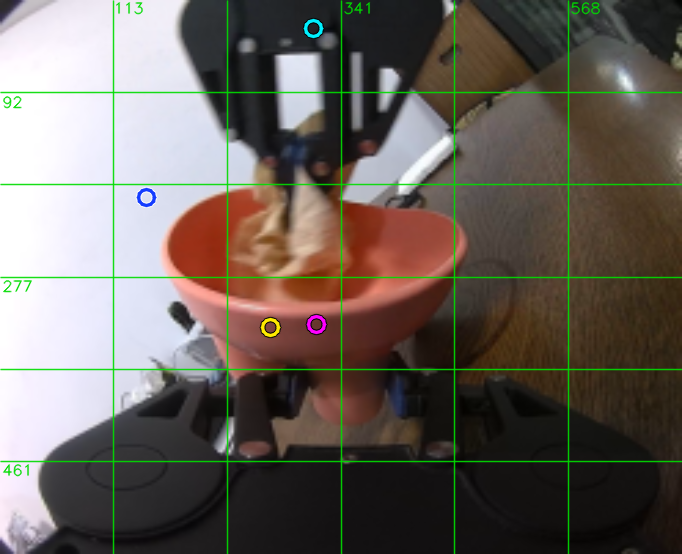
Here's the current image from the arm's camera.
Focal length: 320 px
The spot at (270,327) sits 92 mm from the camera.
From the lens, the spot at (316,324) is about 91 mm away.
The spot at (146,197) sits 703 mm from the camera.
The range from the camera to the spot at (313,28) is 81 mm.
